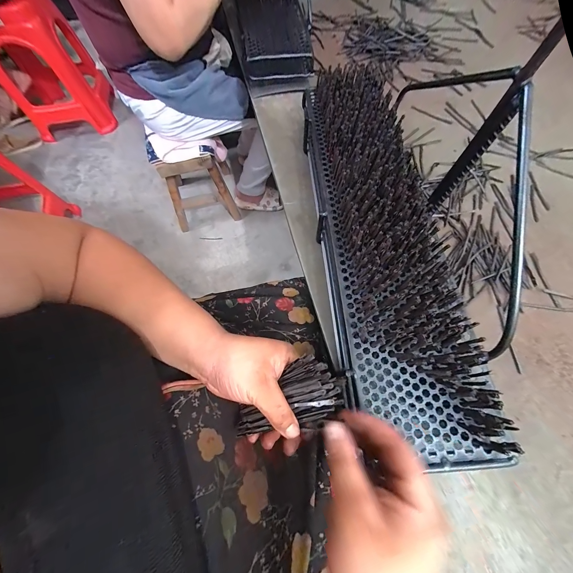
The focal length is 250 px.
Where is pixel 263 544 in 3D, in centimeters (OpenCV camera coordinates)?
(-2.1, 23.7, 22.7)

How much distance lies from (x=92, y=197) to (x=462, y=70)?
4.566 ft

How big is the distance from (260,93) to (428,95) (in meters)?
0.39

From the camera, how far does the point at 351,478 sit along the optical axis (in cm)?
17.3

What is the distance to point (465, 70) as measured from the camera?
663 millimetres

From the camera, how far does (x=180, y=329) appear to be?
24.6 cm

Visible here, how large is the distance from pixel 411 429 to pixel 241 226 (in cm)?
95.7

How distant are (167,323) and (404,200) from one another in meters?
0.32

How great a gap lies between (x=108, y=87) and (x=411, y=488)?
1.65 meters

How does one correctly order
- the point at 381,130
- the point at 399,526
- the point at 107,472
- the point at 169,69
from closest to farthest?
the point at 399,526
the point at 107,472
the point at 381,130
the point at 169,69

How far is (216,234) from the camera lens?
1028 mm

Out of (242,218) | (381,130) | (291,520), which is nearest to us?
(291,520)

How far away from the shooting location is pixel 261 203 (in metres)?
1.06

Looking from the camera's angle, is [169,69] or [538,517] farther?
[169,69]

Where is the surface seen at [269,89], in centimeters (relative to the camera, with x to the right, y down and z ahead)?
(-4.2, -47.1, 59.0)

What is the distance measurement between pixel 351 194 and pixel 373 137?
116 mm

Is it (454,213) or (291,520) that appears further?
(454,213)

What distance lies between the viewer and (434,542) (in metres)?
0.15

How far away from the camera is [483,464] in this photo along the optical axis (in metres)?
0.23

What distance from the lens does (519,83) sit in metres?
0.22

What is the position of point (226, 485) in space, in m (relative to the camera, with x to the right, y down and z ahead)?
(-0.056, 0.184, 0.229)

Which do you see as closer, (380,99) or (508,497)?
(508,497)

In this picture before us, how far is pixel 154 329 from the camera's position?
0.25 m
